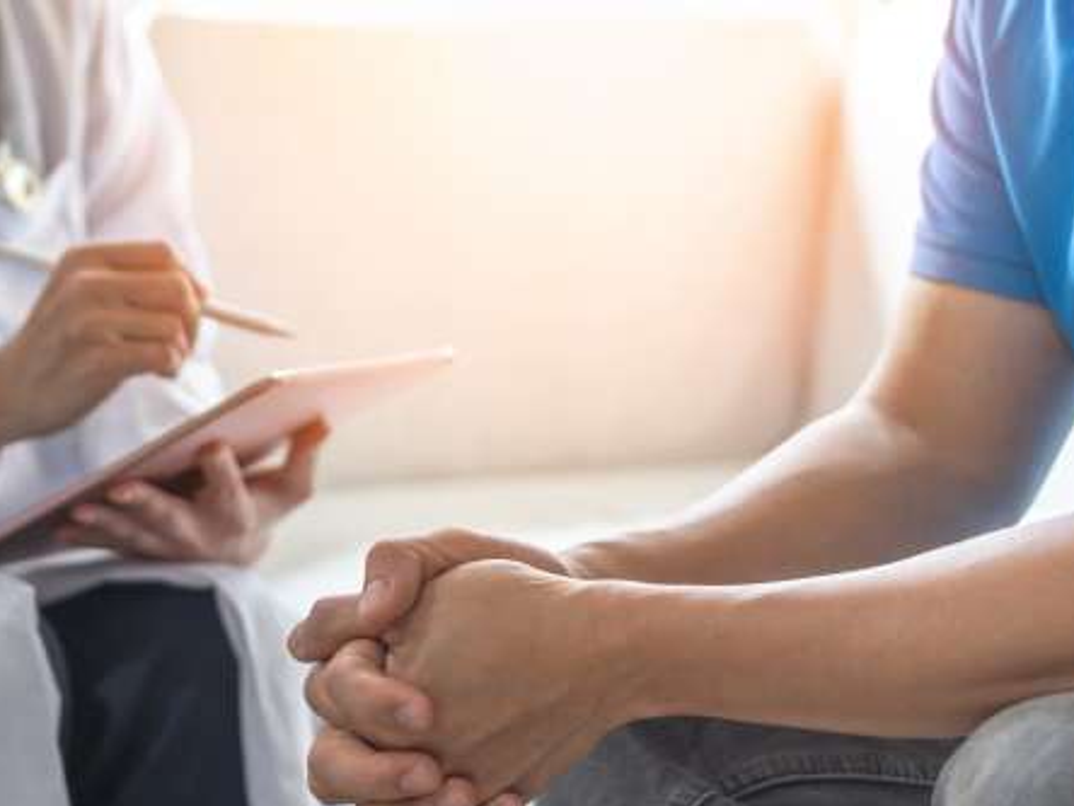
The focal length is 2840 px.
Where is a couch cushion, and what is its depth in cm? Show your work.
Location: (523, 223)
Opposite edges: (199, 175), (813, 267)
Size in the image = √((813 - 199)² + (267 - 175)²) = 621 px
True size ≈ 36.2 cm
Distance = focal length × true size / size in the image = 2840 × 36.2 / 621 = 165.6 cm
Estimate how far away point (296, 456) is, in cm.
134.0
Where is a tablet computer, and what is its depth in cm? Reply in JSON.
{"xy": [209, 427], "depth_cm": 119.4}
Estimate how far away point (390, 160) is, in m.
1.617
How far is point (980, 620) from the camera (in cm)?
92.7
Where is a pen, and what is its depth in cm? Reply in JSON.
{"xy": [209, 306], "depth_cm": 128.3}
